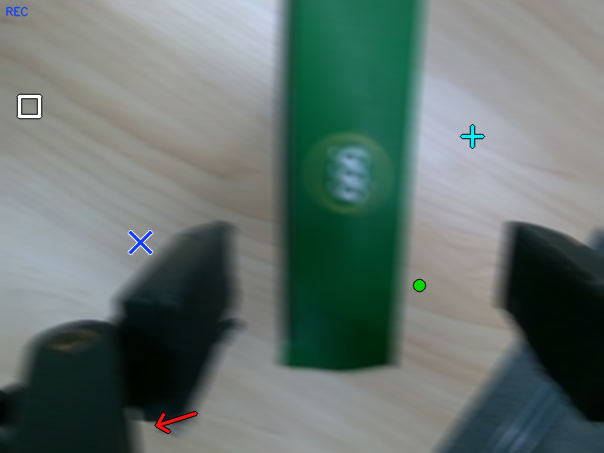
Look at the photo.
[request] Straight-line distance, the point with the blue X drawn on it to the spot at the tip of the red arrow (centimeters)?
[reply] 11.4
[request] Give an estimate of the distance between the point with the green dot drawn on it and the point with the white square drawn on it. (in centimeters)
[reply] 23.0
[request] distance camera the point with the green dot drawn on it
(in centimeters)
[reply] 24.3
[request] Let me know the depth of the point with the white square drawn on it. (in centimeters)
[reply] 21.6
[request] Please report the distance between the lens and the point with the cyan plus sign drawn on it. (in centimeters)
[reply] 22.6
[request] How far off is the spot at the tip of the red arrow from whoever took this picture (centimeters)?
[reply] 25.5
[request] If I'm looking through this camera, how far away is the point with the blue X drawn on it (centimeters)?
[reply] 23.2
